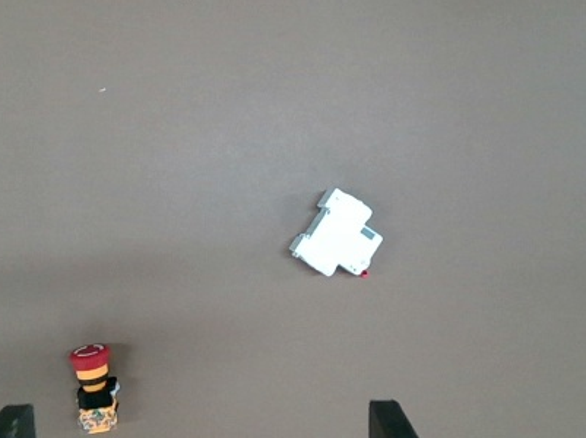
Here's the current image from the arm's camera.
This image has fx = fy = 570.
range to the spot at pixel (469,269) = 61.0 cm
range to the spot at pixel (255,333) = 57.0 cm
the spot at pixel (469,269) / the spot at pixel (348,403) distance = 18.8 cm
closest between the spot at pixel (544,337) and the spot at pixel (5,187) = the spot at pixel (5,187)
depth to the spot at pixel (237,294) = 56.6 cm
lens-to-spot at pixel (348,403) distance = 58.9 cm
